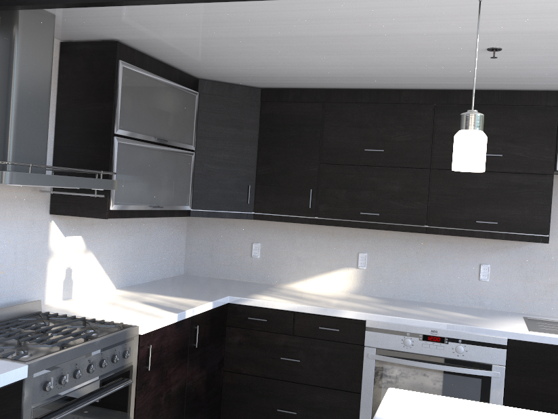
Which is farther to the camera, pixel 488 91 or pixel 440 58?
pixel 488 91

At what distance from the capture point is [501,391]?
3.30 metres

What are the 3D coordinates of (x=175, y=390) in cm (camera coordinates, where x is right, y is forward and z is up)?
(-56, 326, -97)

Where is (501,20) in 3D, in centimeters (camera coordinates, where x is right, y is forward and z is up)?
(87, 232, 74)

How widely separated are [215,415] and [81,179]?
1903 millimetres

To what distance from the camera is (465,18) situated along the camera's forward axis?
2.33m

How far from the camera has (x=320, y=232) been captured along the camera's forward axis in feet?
14.2

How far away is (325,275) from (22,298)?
2076mm

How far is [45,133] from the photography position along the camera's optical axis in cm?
268

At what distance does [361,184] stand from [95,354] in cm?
205

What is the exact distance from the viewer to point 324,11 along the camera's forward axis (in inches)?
93.1

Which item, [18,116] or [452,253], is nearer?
[18,116]

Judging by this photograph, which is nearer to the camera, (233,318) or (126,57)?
(126,57)

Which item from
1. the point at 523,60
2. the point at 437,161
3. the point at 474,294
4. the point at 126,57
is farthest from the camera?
the point at 474,294

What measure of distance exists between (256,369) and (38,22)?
7.69ft

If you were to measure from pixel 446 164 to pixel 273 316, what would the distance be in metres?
1.44

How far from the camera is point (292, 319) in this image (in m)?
3.71

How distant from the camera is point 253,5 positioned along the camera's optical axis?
2.35m

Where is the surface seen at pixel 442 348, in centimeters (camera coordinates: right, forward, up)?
(93, 339, -78)

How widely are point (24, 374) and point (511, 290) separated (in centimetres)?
302

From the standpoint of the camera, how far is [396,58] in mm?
3053

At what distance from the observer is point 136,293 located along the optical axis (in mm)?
3728

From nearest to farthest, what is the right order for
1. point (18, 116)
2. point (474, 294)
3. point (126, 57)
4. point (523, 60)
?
point (18, 116) → point (523, 60) → point (126, 57) → point (474, 294)
